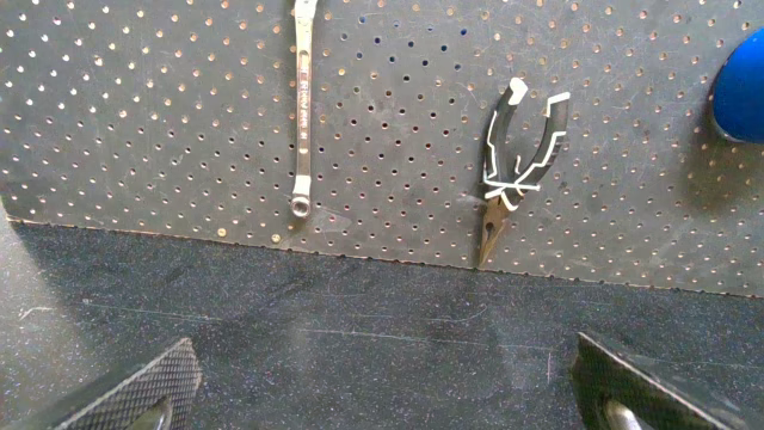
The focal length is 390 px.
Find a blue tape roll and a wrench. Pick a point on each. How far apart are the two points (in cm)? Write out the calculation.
Blue tape roll: at (739, 72), depth ≈ 29.0 cm
Wrench: at (303, 108), depth ≈ 31.1 cm
Gap in the image plane ≈ 33.3 cm
Depth gap = 31.1 - 29.0 = 2.1 cm
Straight-line distance = sqrt(gap in the image plane^2 + depth gap^2) = sqrt(33.3^2 + 2.1^2) = 33.4 cm
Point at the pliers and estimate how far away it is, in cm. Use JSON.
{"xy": [497, 137], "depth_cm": 32.0}
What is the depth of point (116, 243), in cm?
36.4
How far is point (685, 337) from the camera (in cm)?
32.7
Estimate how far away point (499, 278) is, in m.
0.373
